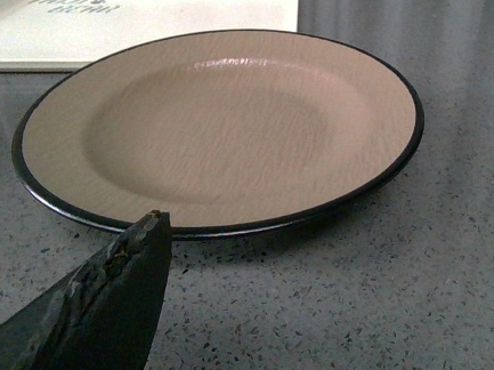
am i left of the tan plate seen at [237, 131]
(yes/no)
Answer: No.
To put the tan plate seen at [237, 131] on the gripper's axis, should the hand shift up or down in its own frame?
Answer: Down.
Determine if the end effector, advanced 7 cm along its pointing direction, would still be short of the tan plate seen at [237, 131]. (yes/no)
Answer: Yes.
